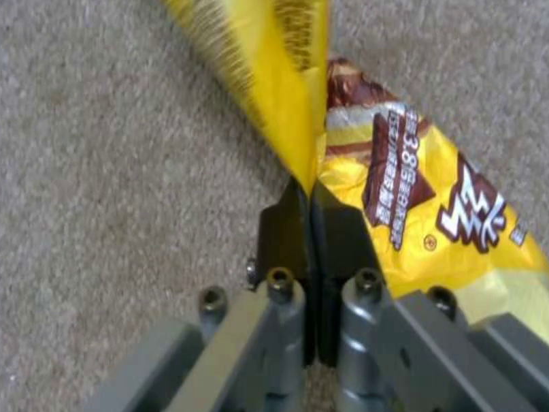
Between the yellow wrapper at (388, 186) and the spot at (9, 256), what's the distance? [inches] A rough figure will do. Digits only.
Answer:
6
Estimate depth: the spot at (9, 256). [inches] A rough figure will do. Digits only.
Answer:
5
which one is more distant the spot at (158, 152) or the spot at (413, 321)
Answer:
spot at (158, 152)
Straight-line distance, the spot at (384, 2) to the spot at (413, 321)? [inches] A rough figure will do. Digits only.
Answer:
4
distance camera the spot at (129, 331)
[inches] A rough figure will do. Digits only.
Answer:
5
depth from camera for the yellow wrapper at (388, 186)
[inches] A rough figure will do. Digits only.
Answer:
5
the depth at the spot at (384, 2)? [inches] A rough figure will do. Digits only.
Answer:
6
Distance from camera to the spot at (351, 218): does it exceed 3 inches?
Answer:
yes
